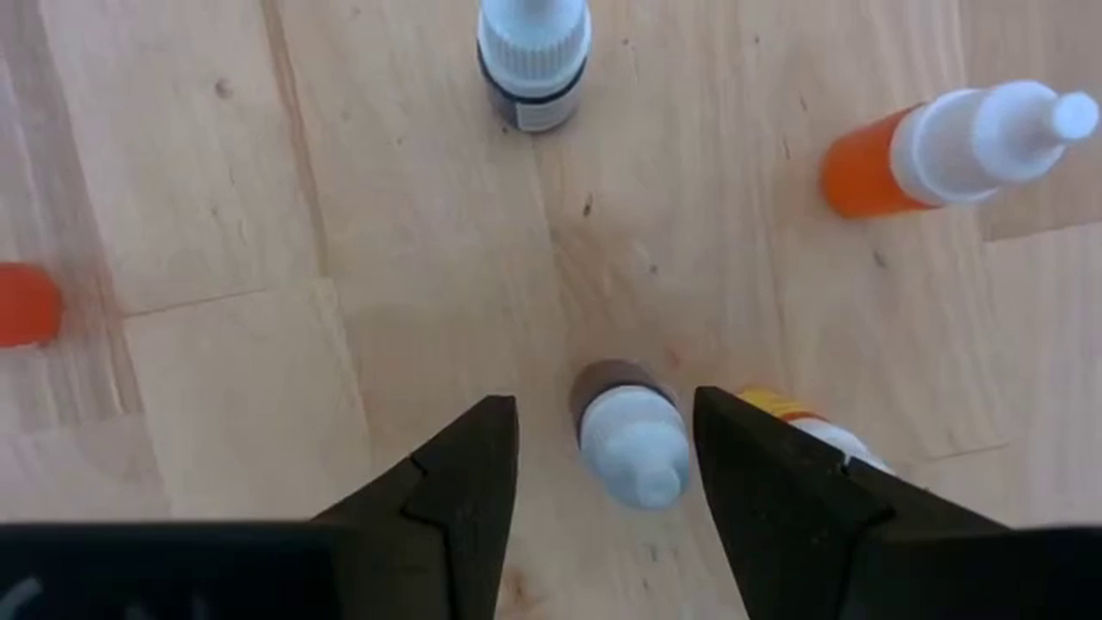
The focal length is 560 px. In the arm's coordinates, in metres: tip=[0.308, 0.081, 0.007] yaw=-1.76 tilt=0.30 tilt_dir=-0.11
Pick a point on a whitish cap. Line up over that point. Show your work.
Whitish cap: pixel (632, 446)
Going straight down, the gripper lands at: (607, 406)
Offset right in the picture ≈ 0.003 m
Offset up in the picture ≈ -0.003 m
Picture right, in the arm's axes = (cos(yaw), sin(yaw)) = (cos(-1.76), sin(-1.76)) = (-0.188, -0.982)
Picture up, in the arm's axes = (-sin(yaw), cos(yaw)) = (0.982, -0.188)
Move = offset right · picture right + offset up · picture up = 0.003 · (-0.188, -0.982) + (-0.003) · (0.982, -0.188) = (-0.004, -0.002) m
New position = tip + move = (0.308, 0.081) + (-0.004, -0.002) = (0.304, 0.079) m
Length of the move = √((-0.004)² + (-0.002)²) = 0.004 m
Lined up before the move (within 0.02 m)? 0.004 < 0.02, so yes
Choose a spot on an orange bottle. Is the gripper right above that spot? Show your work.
Orange bottle: pixel (939, 152)
Going straight down, the gripper lands at: (607, 406)
Offset right in the picture ≈ 0.049 m
Offset up in the picture ≈ 0.044 m
Picture right, in the arm's axes = (cos(yaw), sin(yaw)) = (cos(-1.76), sin(-1.76)) = (-0.188, -0.982)
Picture up, in the arm's axes = (-sin(yaw), cos(yaw)) = (0.982, -0.188)
Move = offset right · picture right + offset up · picture up = 0.049 · (-0.188, -0.982) + 0.044 · (0.982, -0.188) = (0.034, -0.056) m
New position = tip + move = (0.308, 0.081) + (0.034, -0.056) = (0.342, 0.025) m
Length of the move = √(0.034² + (-0.056)²) = 0.066 m
Lined up (within 0.02 m)? 0.066 ≥ 0.02, so no
